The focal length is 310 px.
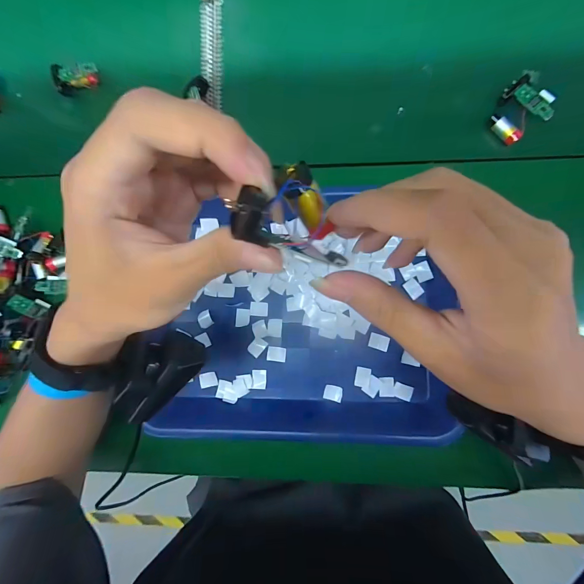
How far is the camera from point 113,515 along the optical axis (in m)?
1.17

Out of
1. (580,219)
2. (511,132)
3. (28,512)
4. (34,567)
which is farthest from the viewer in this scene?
(580,219)

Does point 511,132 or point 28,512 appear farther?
point 511,132

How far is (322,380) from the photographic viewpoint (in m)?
0.33

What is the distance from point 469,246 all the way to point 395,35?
42.9cm

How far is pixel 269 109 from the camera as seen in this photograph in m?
0.43

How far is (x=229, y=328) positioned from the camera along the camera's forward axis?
0.34 meters

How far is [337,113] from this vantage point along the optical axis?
431 mm

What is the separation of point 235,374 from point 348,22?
46.0 cm

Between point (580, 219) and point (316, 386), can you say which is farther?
point (580, 219)

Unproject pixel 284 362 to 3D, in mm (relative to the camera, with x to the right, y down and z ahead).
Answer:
(-7, 78, 334)

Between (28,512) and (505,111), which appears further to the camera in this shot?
(505,111)

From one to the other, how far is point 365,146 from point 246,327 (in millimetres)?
314

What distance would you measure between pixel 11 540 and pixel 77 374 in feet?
0.47

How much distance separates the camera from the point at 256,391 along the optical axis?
1.106ft

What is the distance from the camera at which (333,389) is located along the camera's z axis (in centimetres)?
32.6

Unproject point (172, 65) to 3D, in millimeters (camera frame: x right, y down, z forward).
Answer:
(-238, -452, 618)

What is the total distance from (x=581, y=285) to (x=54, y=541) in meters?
0.62

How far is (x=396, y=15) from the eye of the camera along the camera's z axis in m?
0.37

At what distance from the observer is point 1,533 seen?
22.8 cm

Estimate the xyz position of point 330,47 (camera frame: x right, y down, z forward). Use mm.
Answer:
(52, -323, 398)

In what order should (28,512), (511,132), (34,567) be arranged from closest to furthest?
1. (34,567)
2. (28,512)
3. (511,132)

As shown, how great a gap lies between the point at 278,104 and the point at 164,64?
35.0 cm
